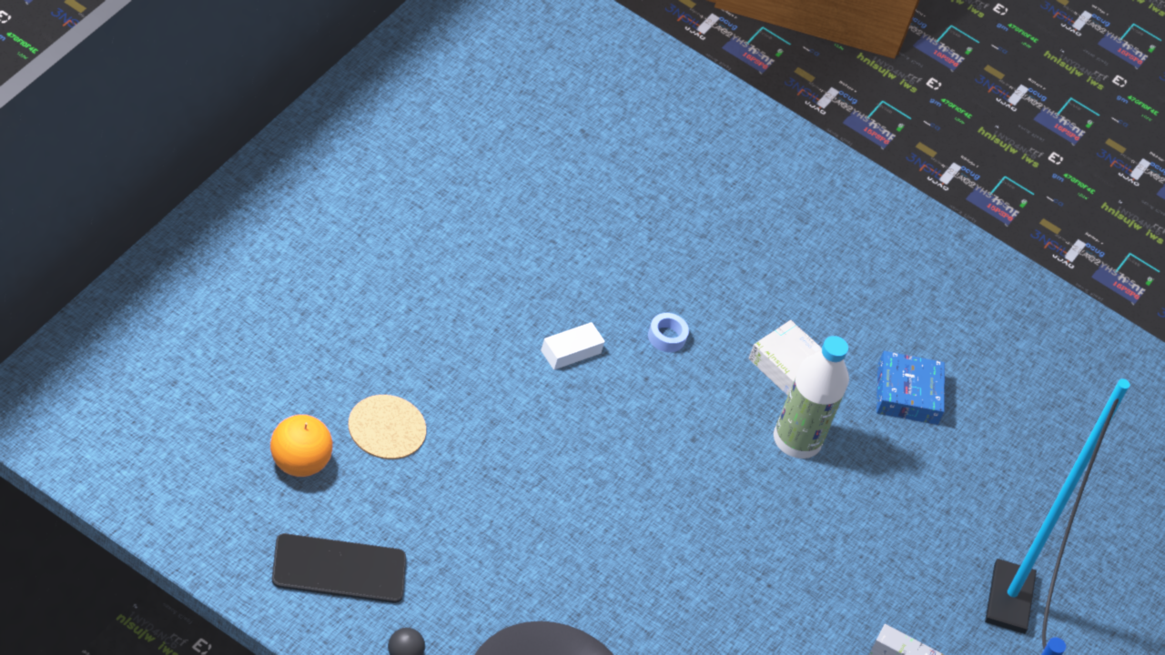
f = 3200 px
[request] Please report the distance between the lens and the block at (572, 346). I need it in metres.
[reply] 3.96
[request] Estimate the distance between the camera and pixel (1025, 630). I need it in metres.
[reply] 3.84
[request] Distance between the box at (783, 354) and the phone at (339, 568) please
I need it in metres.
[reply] 0.66
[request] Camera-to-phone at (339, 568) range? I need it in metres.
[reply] 3.71
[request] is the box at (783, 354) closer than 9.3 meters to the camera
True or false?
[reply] True
